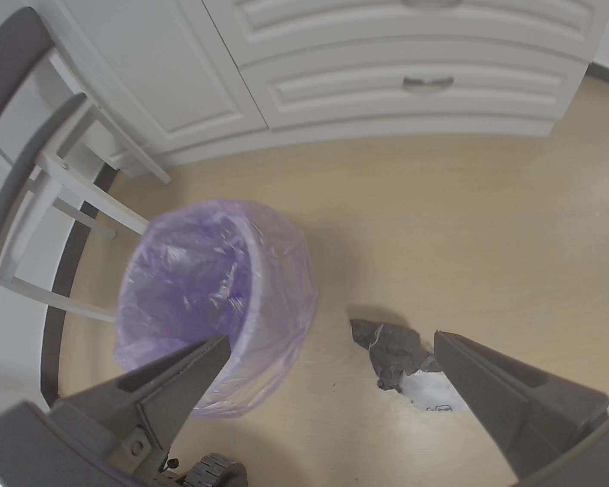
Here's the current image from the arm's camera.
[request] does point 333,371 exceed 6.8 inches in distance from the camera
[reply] Yep.
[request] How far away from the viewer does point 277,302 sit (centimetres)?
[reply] 22.0
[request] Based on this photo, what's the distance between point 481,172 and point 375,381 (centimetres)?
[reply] 50.3
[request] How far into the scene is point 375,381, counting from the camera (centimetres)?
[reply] 33.8
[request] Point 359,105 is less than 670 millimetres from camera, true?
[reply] Yep.
